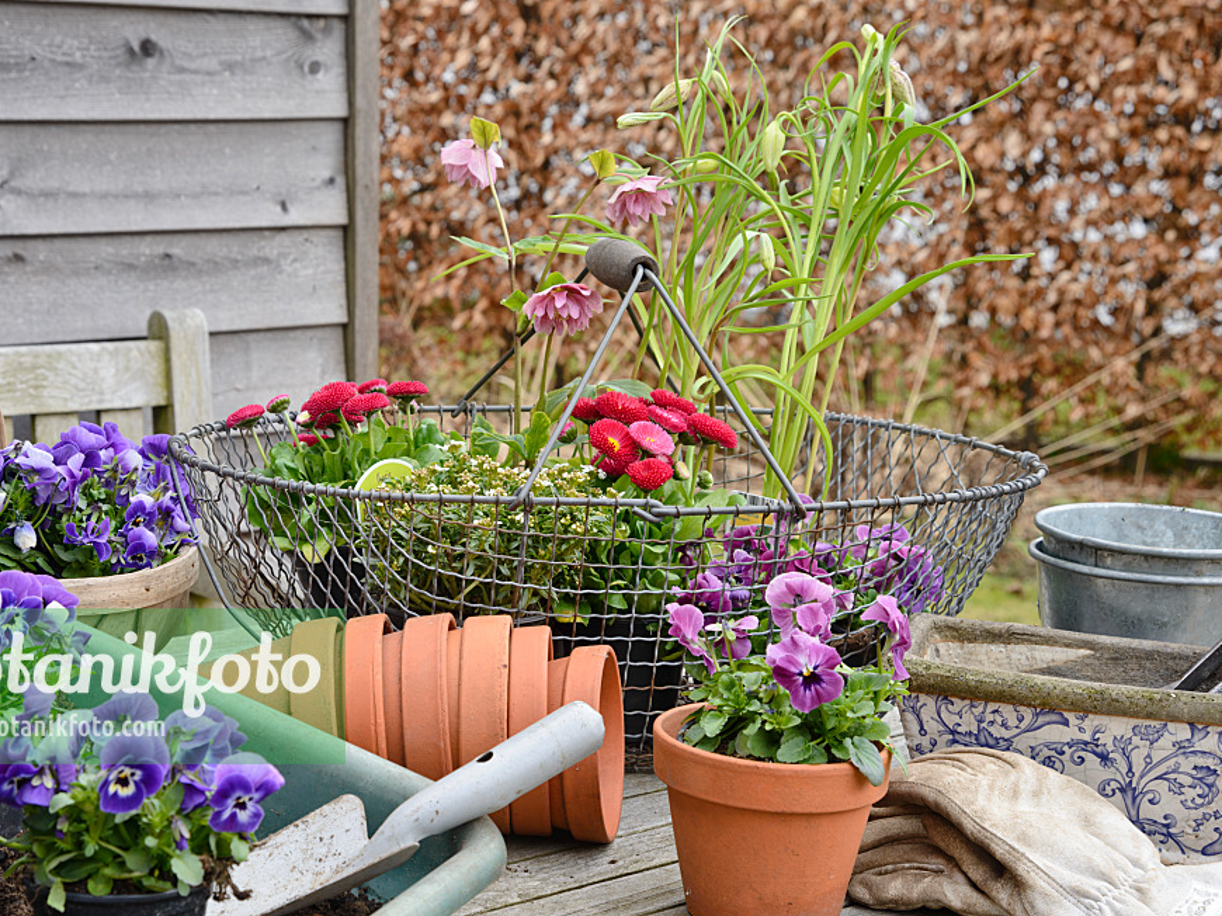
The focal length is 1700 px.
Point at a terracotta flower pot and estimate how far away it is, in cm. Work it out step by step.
Location: (761, 836)
Endpoints: (653, 749), (843, 897)
Size in the image = √((843 − 653)² + (897 − 749)²) = 241 px
Physical size ≈ 11.8 cm
Distance from the camera = focal length × physical size / size in the image = 1700 × 11.8 / 241 = 83.2 cm
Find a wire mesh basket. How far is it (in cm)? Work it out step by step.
Location: (608, 542)
Endpoints: (205, 542), (1003, 535)
Size in the image = √((1003 − 205)² + (542 − 535)²) = 798 px
Physical size ≈ 46.5 cm
Distance from the camera = focal length × physical size / size in the image = 1700 × 46.5 / 798 = 99.1 cm
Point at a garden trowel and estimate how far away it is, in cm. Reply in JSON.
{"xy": [423, 816], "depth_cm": 74.3}
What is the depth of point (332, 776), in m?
0.78
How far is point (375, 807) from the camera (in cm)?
77.3
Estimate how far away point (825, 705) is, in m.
0.83
